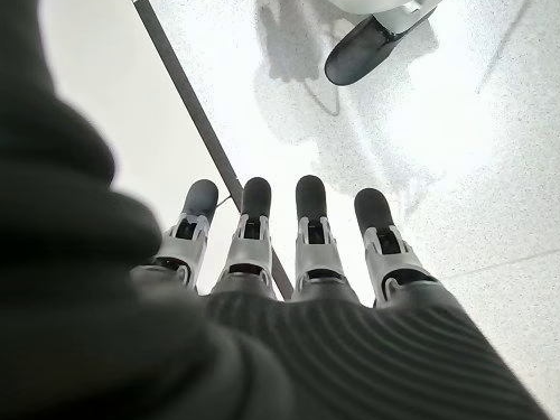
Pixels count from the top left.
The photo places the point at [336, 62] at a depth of 51.8 centimetres.
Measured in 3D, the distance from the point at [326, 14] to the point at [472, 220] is 40.2 centimetres.
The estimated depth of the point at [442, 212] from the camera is 56.5 centimetres.
